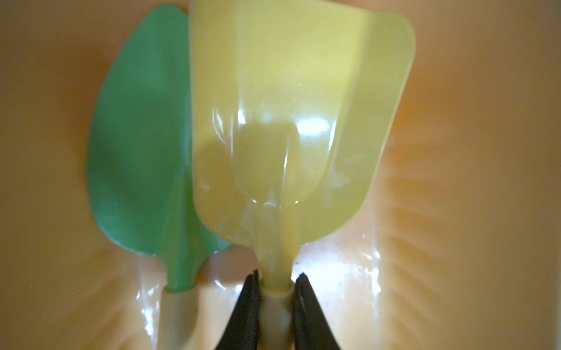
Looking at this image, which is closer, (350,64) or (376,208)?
(350,64)

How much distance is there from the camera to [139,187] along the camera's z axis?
0.087m

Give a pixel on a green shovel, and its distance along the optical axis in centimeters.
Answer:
(136, 151), 8.4 centimeters

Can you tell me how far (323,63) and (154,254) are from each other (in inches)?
4.47

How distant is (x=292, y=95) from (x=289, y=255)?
0.207 ft

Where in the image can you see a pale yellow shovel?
(297, 121)

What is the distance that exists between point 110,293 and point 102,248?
0.022 meters

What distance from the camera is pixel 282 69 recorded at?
82 mm

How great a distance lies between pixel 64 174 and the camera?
0.238ft

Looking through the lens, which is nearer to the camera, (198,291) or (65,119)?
(65,119)

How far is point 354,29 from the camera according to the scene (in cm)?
7.5

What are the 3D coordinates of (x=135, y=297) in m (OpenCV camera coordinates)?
(-0.072, 0.061, 0.100)

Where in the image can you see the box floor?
(455, 181)

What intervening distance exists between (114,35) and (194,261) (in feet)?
0.300

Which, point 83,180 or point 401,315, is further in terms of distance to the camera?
point 401,315

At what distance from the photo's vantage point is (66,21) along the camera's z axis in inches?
2.43

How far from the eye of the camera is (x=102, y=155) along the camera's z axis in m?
0.080

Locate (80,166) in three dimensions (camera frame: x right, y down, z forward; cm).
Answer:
(-7.8, -0.2, 7.8)

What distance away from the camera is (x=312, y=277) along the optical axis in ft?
0.362

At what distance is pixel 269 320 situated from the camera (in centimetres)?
6.7
